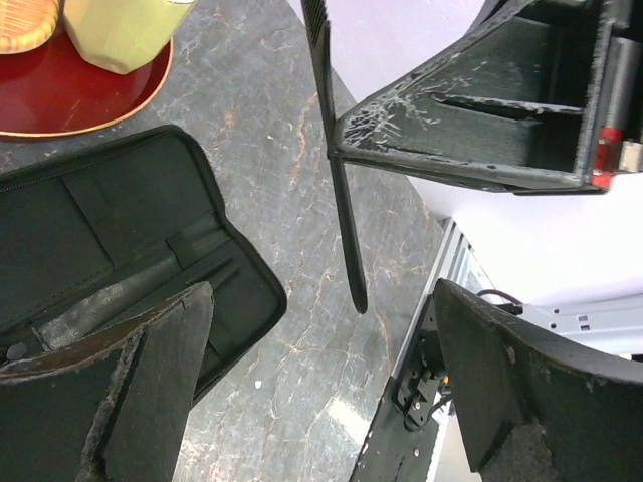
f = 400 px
[request] How far laterally do the gripper fingers have to travel to be aligned with the long black comb?
[reply] Left by 0.1 cm.
[request] Determine if the end effector, advanced 3.2 cm along its pointing direction, would still be short of the long black comb.
[reply] Yes.
